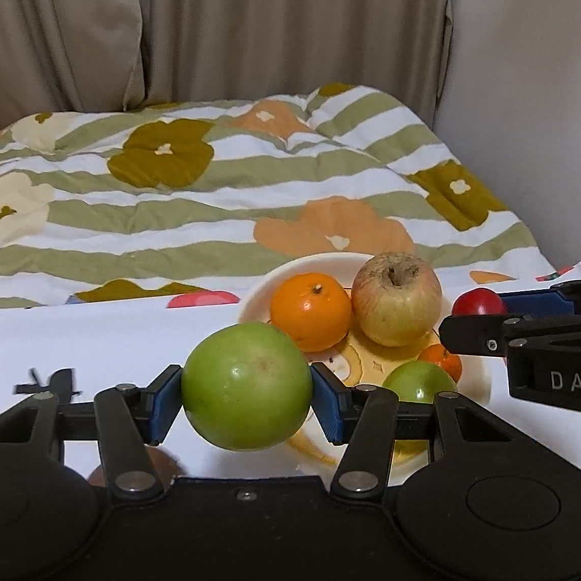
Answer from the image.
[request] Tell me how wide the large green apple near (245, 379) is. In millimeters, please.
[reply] Approximately 46 mm
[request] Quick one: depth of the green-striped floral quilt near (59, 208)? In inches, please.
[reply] Approximately 27.4 in
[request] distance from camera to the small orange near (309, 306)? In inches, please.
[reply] Approximately 10.2 in
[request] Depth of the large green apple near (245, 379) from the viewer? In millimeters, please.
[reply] Approximately 121 mm
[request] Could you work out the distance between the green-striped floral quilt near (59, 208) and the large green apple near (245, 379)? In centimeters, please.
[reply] Approximately 71.8 cm
